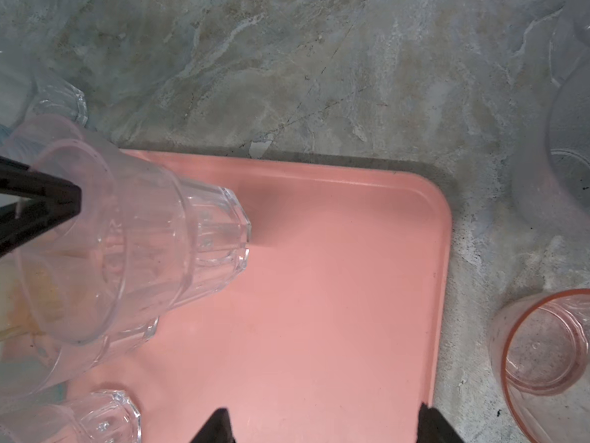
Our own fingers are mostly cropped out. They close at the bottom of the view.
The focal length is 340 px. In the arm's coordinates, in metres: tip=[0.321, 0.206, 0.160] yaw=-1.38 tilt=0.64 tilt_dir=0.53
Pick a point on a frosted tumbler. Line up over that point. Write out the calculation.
Frosted tumbler: pixel (15, 94)
Going straight down, the gripper lands at: (370, 341)
Offset right in the picture ≈ -0.271 m
Offset up in the picture ≈ 0.176 m
Picture right, in the arm's axes = (cos(yaw), sin(yaw)) = (cos(-1.38), sin(-1.38)) = (0.190, -0.982)
Picture up, in the arm's axes = (-sin(yaw), cos(yaw)) = (0.982, 0.190)
Move = offset right × picture right + offset up × picture up = -0.271 × (0.190, -0.982) + 0.176 × (0.982, 0.190) = (0.121, 0.300) m
Goal = tip + move = (0.321, 0.206) + (0.121, 0.300) = (0.442, 0.506) m
Length of the move = √(0.121² + 0.300²) = 0.323 m
Lined up to begin with (within 0.02 m)? 0.323 ≥ 0.02, so no
